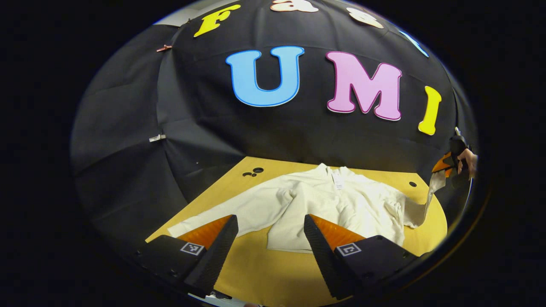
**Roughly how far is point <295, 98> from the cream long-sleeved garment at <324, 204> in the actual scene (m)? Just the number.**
0.459

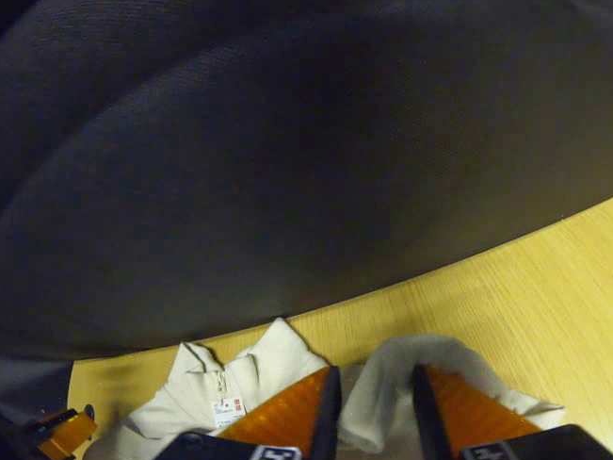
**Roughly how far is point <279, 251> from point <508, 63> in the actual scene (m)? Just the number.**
0.162

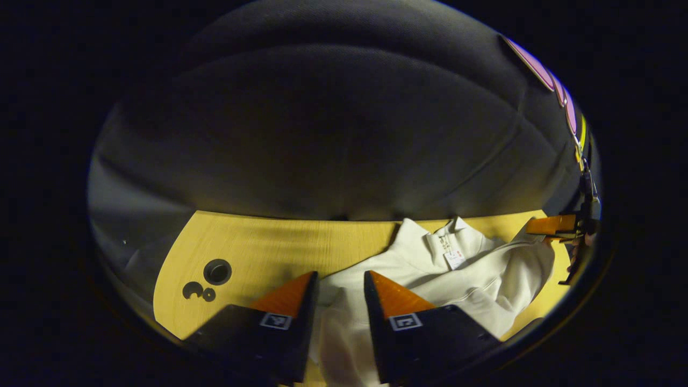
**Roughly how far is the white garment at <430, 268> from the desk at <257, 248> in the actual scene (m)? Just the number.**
0.255

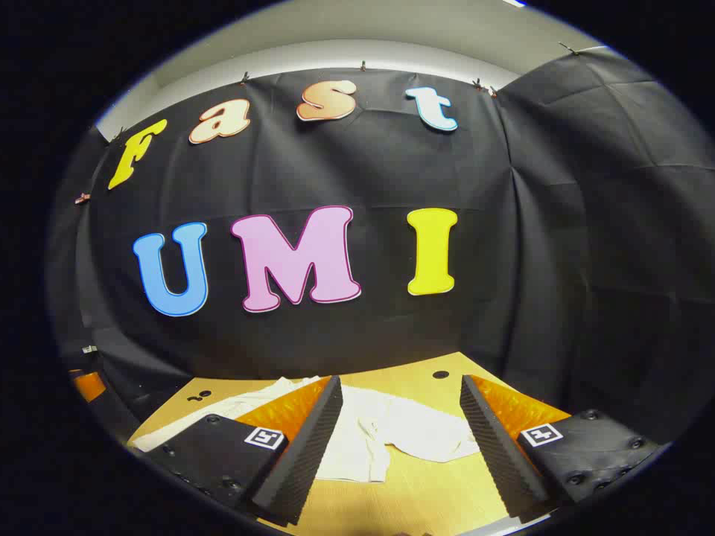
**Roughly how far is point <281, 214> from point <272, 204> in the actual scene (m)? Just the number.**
0.045

